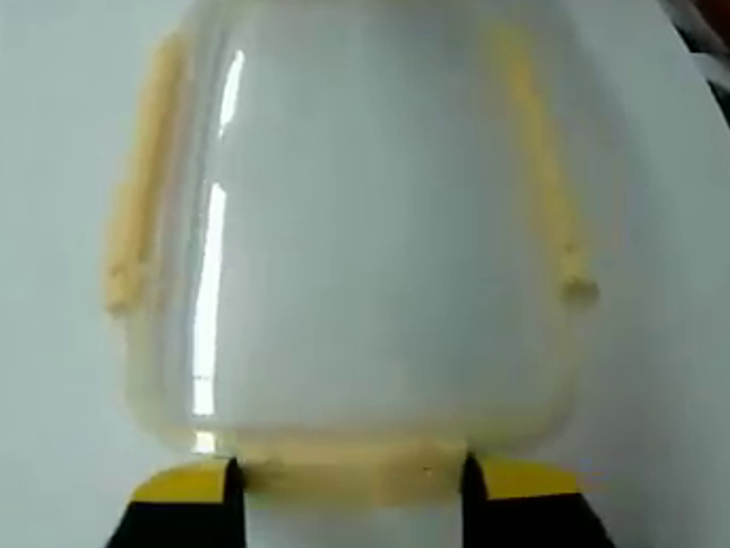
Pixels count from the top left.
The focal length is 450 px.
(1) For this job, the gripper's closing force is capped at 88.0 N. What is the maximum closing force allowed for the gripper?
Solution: The closing force is capped at 88.0 N.
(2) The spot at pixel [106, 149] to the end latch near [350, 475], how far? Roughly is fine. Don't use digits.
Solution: Fifteen centimetres
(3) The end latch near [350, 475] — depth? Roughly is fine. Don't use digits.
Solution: Twelve centimetres
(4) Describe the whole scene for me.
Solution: A clear plastic lid or container with yellowish latches rests on a pale white surface. Two black gripper fingers with yellow tips are at the bottom of the view, on either side of the nearest latch. The picture is a bit blurry, and a bright reflection runs down the left side of the plastic.
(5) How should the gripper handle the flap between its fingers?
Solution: Hold it gently and avoid bending it sharply.
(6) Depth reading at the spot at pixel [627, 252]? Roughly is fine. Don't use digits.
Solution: Fourteen centimetres
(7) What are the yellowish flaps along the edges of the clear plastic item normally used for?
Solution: They normally snap down to hold a lid shut on a container.
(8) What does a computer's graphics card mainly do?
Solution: It mainly does the calculations needed to draw images on the screen.
